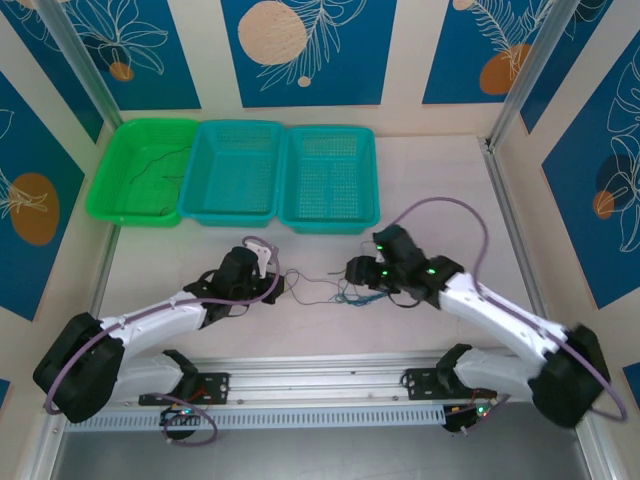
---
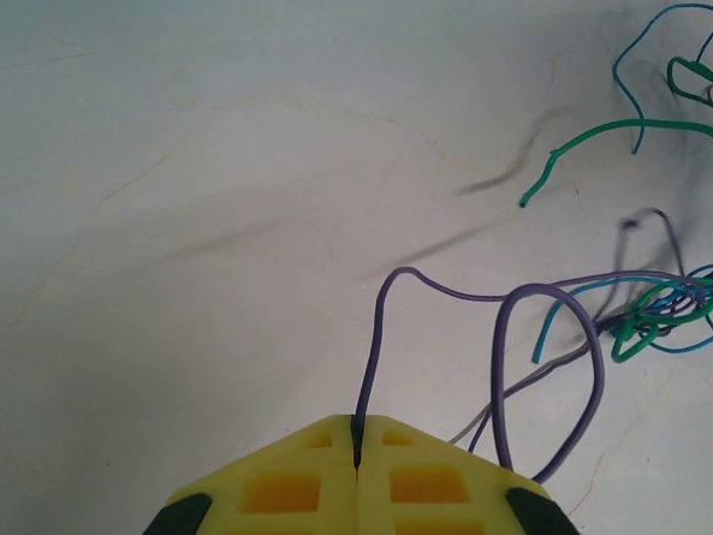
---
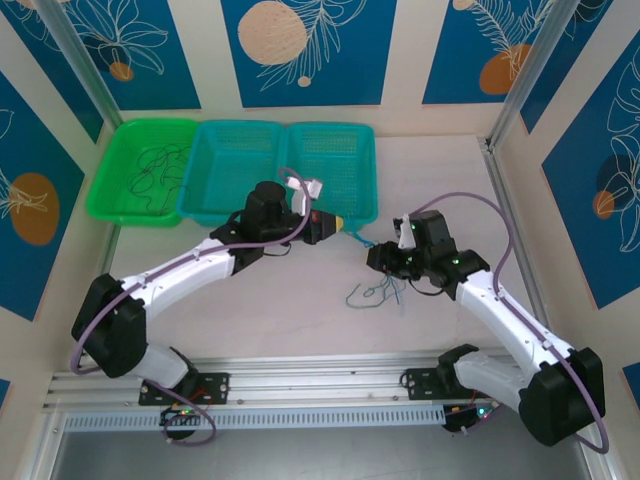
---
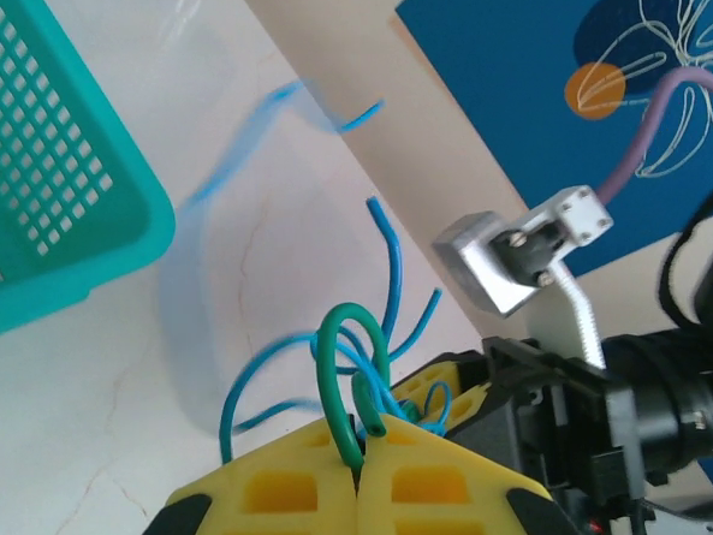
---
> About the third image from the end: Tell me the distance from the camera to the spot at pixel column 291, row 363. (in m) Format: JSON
{"answer_m": 0.154}
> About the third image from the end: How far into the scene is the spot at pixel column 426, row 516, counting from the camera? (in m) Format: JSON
{"answer_m": 0.059}
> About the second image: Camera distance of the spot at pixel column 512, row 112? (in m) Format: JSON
{"answer_m": 0.228}
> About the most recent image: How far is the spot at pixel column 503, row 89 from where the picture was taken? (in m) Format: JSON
{"answer_m": 0.570}
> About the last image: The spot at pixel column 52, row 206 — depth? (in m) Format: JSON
{"answer_m": 0.262}
